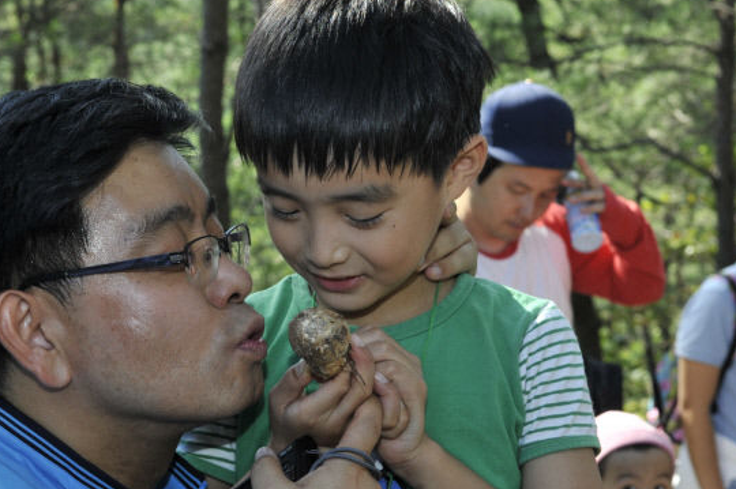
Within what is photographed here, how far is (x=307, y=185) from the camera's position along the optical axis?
175 centimetres

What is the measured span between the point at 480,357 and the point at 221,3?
15.3ft

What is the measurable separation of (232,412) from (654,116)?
1312 cm

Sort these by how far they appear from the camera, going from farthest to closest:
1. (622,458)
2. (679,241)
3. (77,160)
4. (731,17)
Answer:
(679,241) → (731,17) → (622,458) → (77,160)

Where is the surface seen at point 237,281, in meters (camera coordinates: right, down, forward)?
(-0.25, 0.07, 1.83)

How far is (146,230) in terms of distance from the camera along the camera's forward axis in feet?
5.72

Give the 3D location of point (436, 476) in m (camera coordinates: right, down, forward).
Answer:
(0.12, 0.40, 1.63)

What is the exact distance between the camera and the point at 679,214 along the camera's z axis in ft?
54.5

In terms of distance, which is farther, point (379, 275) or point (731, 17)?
point (731, 17)

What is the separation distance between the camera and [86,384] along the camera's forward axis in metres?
1.76

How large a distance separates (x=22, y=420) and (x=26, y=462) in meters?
0.08

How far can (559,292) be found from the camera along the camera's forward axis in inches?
136

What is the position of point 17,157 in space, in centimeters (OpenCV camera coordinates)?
(-62, -15, 167)

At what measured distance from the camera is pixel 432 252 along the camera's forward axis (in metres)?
1.94

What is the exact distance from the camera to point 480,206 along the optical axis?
327 cm

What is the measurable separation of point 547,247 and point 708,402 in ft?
4.39

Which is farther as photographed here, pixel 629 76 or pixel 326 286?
pixel 629 76

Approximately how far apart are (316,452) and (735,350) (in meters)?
3.08

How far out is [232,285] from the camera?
1811 millimetres

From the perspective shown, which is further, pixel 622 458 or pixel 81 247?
pixel 622 458

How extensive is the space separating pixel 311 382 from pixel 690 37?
527 inches

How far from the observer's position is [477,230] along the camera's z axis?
3337 mm

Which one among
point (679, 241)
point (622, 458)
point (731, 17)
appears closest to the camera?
point (622, 458)
